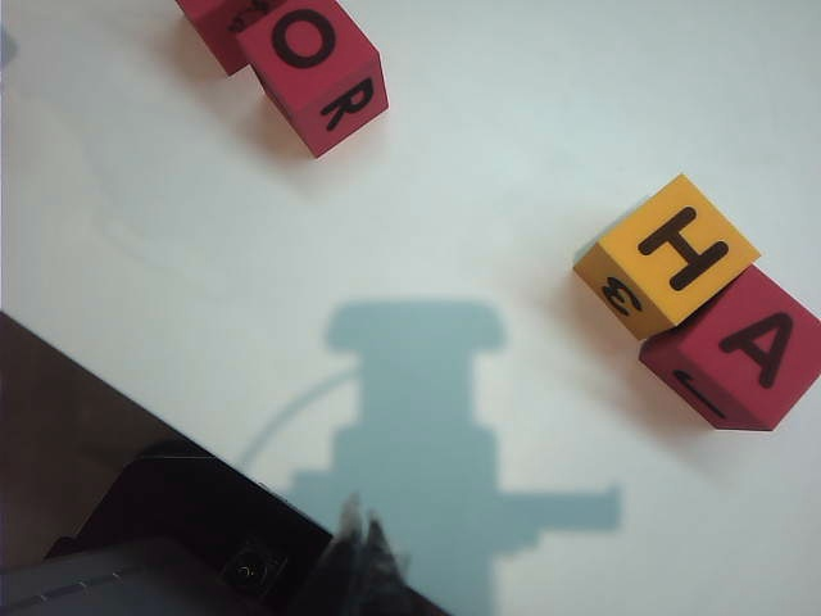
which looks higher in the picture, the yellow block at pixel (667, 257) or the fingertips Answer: The yellow block at pixel (667, 257)
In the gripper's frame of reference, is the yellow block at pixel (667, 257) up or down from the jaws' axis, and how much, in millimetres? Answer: Down by 34 mm
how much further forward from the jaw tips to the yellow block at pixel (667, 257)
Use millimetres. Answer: Approx. 169 mm
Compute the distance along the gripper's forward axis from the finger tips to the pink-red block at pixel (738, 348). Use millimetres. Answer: Approx. 142 mm
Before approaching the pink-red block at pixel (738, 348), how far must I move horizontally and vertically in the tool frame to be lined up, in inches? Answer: Right by 5.5 in, then down by 2.5 in
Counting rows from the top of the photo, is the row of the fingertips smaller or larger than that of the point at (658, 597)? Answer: Smaller
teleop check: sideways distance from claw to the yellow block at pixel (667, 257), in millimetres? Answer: Right by 114 mm
